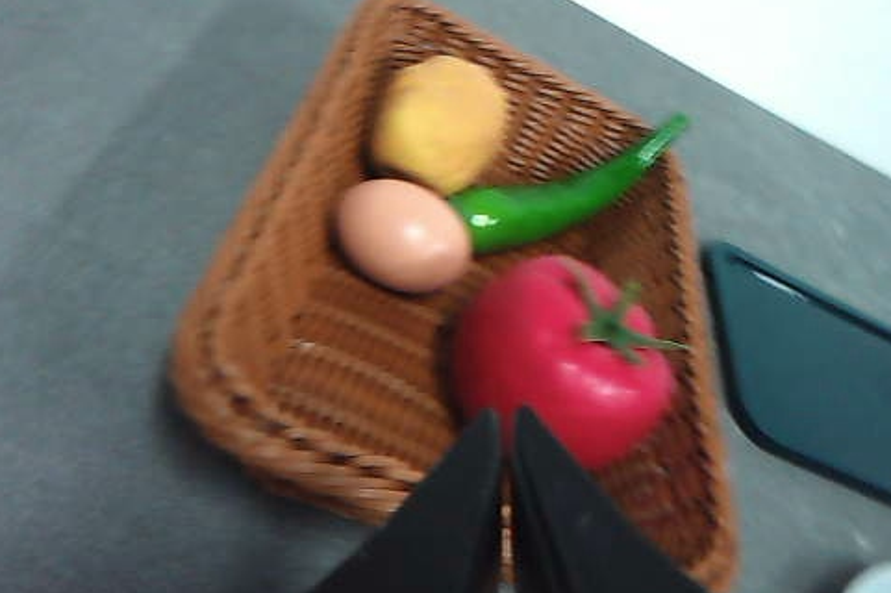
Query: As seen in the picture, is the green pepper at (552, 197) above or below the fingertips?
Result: Above
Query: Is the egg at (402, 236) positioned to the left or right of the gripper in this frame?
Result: left
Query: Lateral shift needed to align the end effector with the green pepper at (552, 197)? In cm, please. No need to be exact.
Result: right 2
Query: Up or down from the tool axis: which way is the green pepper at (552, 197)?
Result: down
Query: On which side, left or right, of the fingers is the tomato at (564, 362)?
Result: right
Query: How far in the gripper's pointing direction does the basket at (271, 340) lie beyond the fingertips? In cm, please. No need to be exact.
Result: 16
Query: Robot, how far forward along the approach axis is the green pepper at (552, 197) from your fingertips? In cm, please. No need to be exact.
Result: 29
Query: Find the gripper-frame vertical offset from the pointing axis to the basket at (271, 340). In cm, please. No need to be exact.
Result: down 7
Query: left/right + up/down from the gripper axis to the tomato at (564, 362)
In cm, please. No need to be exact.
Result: right 2, down 7
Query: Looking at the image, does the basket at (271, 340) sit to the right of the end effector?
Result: Nope
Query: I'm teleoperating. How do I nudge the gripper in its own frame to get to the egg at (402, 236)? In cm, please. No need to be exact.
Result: left 4, down 5, forward 21
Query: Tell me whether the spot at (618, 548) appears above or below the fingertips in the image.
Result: Below
